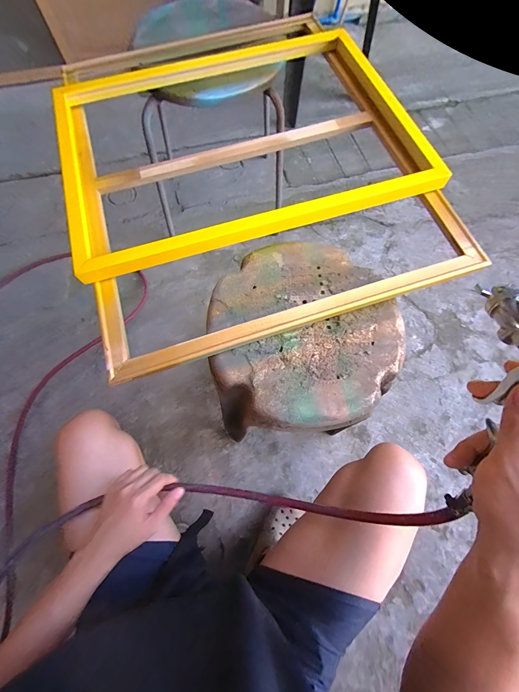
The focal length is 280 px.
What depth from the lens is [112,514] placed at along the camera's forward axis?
0.388 metres

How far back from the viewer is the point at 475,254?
1.448ft

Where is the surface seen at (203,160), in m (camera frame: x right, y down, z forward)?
(-0.106, -0.354, 0.526)

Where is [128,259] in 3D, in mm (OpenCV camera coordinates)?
(-198, -131, 419)

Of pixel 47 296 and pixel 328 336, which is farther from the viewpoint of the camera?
pixel 47 296

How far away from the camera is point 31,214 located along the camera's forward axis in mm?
1035

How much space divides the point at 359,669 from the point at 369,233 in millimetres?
1272

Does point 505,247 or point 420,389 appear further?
point 505,247

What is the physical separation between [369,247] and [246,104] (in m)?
0.786

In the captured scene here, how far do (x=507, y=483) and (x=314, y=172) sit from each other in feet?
4.177

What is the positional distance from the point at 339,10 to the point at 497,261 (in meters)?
1.534

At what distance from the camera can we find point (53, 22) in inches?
44.00

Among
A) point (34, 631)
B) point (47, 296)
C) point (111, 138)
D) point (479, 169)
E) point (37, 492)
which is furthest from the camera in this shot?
point (479, 169)

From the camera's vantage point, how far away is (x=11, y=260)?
3.209 ft

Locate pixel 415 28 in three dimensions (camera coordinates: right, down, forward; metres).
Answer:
(0.851, -1.730, 1.502)

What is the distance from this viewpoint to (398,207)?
109.3 cm

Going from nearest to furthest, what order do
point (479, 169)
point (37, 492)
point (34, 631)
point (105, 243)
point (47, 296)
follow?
point (34, 631), point (105, 243), point (37, 492), point (47, 296), point (479, 169)

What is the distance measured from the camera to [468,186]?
1.154 metres

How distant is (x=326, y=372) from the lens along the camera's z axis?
40.3cm

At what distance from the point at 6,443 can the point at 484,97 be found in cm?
236.6

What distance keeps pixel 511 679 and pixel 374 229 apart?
44.83 inches

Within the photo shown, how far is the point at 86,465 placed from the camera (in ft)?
1.547

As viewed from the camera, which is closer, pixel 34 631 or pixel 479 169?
pixel 34 631
